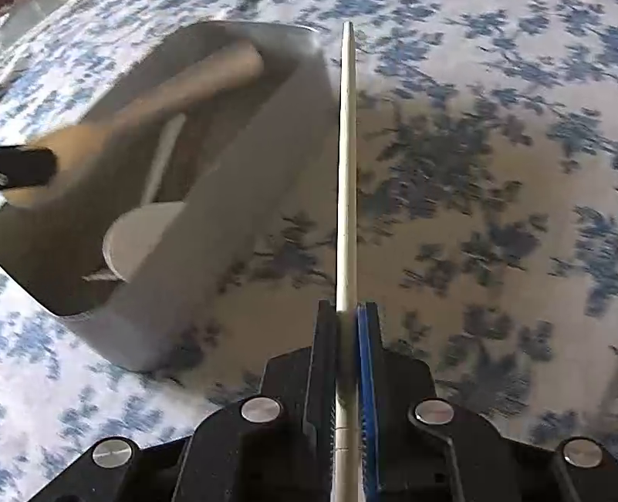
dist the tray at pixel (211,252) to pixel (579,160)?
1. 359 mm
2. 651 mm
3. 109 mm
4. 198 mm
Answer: 4. 198 mm
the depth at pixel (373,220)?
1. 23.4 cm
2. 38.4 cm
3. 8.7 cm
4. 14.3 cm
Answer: 1. 23.4 cm
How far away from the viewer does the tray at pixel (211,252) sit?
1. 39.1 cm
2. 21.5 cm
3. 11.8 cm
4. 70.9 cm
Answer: 2. 21.5 cm
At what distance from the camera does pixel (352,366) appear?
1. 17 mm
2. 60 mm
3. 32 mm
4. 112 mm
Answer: 4. 112 mm
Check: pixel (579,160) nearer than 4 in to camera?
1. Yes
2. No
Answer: 2. No
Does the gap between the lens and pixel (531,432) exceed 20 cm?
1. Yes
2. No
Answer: 2. No
